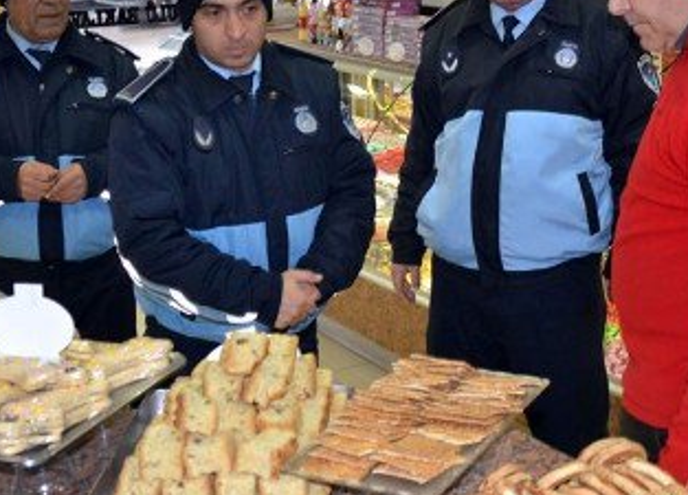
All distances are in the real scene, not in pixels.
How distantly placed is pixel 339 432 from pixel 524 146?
1329 mm

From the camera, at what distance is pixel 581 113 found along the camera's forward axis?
3210 millimetres

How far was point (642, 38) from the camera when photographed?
236 centimetres

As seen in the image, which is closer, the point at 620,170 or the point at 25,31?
the point at 620,170

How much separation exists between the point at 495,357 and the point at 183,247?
3.39ft

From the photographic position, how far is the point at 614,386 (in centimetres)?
435

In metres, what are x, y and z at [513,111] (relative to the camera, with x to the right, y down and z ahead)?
(0.46, -0.37, 3.23)

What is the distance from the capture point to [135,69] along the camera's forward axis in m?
4.09

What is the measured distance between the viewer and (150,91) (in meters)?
3.04

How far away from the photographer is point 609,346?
14.9 ft

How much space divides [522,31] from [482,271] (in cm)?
67

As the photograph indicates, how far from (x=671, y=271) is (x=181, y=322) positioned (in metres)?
1.42

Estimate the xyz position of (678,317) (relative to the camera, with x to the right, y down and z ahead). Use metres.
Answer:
(0.67, 0.14, 2.36)

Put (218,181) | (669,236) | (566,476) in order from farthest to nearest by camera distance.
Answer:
(218,181) > (669,236) > (566,476)

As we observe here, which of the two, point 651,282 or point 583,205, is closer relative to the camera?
point 651,282

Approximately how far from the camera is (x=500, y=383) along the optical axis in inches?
91.8

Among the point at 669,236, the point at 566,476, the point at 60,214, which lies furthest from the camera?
the point at 60,214

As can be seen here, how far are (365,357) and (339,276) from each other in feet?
9.71

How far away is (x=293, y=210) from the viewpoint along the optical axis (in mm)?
3157

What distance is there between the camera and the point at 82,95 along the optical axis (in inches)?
158

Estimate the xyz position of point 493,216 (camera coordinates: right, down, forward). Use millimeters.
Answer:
(411, -85, 3289)

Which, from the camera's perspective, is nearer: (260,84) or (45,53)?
(260,84)

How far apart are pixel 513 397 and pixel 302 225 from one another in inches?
42.0
